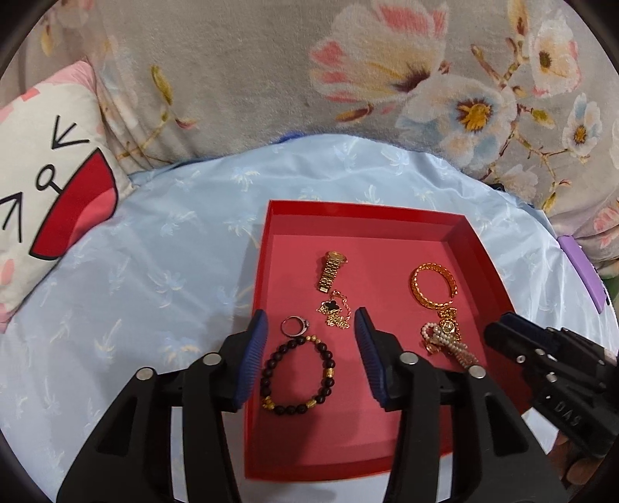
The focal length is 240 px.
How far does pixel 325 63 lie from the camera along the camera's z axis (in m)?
0.236

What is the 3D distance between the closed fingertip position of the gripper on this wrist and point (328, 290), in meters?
0.097

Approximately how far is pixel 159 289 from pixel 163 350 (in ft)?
0.215

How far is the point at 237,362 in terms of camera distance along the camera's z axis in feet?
0.252

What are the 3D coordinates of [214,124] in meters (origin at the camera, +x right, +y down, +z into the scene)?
(-0.145, -0.193, 0.305)

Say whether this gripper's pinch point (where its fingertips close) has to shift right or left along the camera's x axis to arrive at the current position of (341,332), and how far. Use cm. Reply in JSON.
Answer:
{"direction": "right", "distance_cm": 2.8}

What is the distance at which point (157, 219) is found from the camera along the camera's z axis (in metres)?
0.255

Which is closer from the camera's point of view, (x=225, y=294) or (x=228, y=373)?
(x=228, y=373)

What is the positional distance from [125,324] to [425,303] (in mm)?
306

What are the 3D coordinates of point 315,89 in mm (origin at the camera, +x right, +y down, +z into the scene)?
(7, -221, 271)

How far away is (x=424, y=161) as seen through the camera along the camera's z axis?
1.056ft

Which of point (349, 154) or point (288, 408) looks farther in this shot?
point (349, 154)

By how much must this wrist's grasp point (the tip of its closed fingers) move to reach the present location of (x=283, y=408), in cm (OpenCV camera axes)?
(-1.9, 8.1, 1.7)

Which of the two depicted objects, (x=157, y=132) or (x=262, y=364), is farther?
(x=157, y=132)

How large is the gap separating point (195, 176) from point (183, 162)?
2.72 inches

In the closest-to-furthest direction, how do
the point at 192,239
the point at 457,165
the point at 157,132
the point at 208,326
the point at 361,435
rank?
the point at 361,435 → the point at 208,326 → the point at 192,239 → the point at 157,132 → the point at 457,165

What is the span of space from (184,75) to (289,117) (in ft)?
0.570

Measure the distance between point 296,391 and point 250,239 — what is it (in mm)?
164

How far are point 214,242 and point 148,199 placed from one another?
145mm

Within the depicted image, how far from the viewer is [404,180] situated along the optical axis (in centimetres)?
32.4

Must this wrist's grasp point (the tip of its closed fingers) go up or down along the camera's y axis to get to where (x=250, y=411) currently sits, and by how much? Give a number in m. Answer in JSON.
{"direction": "down", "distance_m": 0.064}

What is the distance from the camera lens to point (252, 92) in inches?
10.69

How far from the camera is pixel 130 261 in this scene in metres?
0.219

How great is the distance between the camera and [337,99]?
282mm

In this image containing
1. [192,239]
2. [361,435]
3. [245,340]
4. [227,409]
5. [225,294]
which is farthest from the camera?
[192,239]

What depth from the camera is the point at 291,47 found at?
0.216 meters

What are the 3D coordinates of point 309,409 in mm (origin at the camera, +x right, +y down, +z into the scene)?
(-1, 120, 152)
